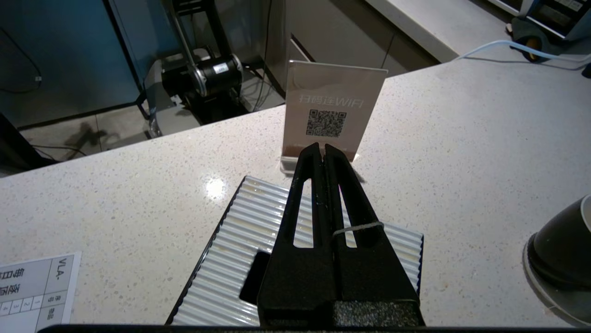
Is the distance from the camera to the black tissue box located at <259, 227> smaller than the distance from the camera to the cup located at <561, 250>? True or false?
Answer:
True.
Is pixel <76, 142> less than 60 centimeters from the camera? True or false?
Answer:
False.
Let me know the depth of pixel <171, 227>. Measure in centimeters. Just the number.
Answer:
35.4
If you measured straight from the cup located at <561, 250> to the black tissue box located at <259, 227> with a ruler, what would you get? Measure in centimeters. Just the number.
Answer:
33.6
